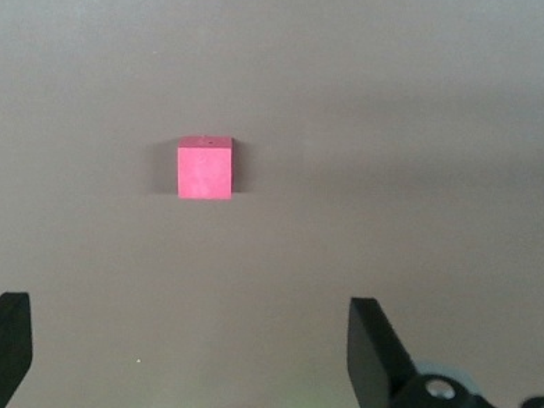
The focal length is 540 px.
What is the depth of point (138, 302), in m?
0.70
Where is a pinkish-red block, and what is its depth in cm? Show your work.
Pixel: (202, 156)
Edges: (205, 137), (205, 198)
Size in pixels = 198 − 137 = 61 px
Real size ≈ 7.1 cm
Depth = focal length × real size ÷ size in pixels = 540 × 7.1 ÷ 61 = 62.9 cm
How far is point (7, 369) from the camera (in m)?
0.14
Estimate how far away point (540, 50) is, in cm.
63.3
